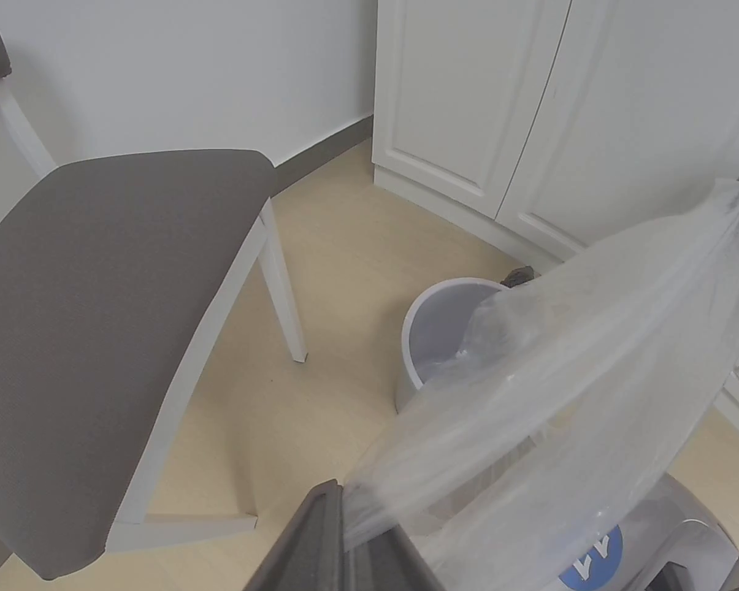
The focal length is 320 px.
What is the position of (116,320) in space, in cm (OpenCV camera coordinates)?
(-17.1, 1.4, 17.5)

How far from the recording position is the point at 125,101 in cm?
45.1

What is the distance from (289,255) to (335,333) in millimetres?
263

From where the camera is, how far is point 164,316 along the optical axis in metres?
0.181

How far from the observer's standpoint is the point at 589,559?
0.762 ft

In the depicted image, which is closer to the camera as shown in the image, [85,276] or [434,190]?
[85,276]

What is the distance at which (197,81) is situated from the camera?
55.4 centimetres

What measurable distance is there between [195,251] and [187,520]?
26.1 cm

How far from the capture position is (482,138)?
677 mm

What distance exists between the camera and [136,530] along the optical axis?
15.9 cm

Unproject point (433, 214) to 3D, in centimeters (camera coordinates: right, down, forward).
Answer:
(19.1, -24.1, 93.4)

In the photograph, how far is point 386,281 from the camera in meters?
0.773

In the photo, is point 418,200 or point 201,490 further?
point 418,200

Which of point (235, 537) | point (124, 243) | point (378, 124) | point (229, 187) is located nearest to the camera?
point (124, 243)

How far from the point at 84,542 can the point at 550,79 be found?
843 mm

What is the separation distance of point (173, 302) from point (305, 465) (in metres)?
0.442

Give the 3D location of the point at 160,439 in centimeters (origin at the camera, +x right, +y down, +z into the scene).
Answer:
(-14.9, 10.2, 18.4)

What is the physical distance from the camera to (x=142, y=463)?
0.163 meters

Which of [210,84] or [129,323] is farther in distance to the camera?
[210,84]

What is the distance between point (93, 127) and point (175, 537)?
2.219ft

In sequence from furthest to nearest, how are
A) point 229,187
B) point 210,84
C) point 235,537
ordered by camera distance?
point 210,84, point 235,537, point 229,187

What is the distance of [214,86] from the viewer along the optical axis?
59.5cm

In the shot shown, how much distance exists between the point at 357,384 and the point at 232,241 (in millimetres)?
445
